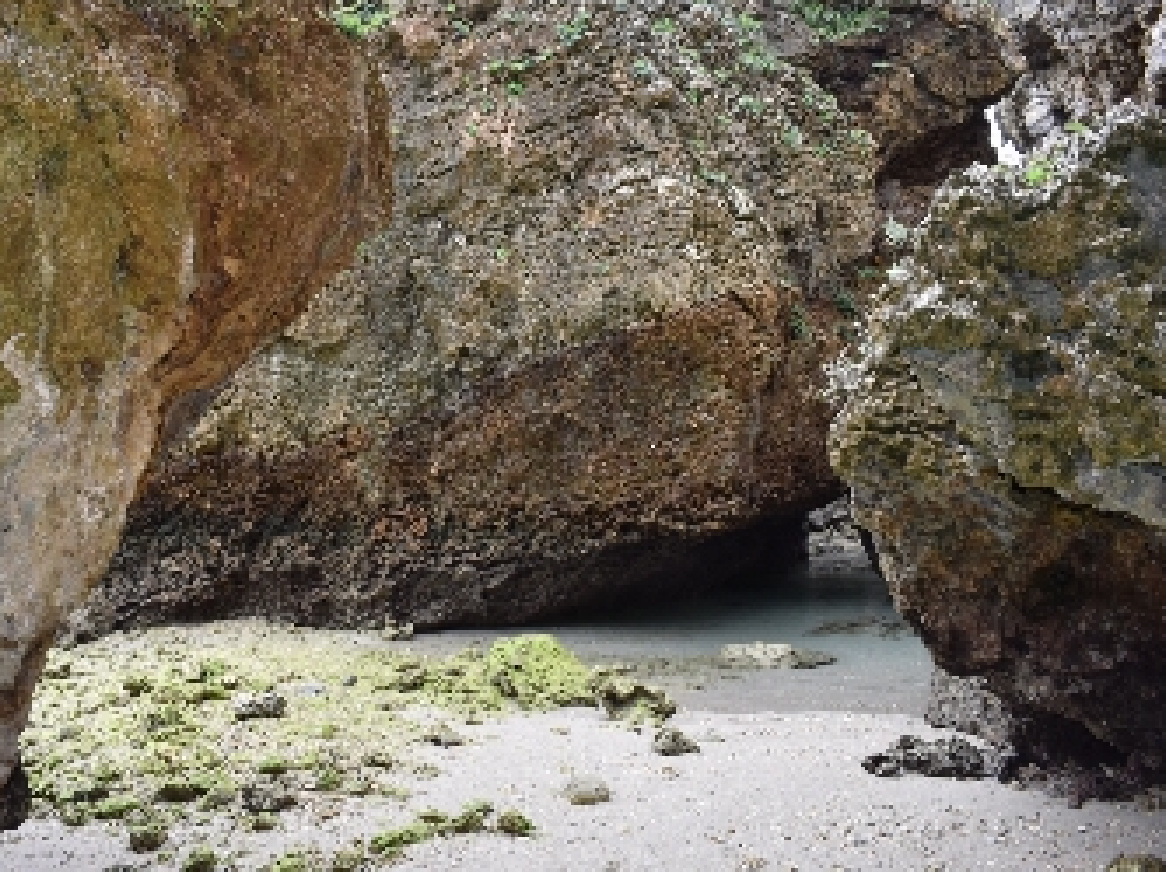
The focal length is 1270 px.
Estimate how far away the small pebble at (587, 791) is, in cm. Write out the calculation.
Endpoints: (563, 791), (611, 791)
True span ≈ 22.3 cm
Apparent span = 611 - 563 = 48 px
Depth = focal length * true span / apparent span = 1270 * 22.3 / 48 = 590.0 cm
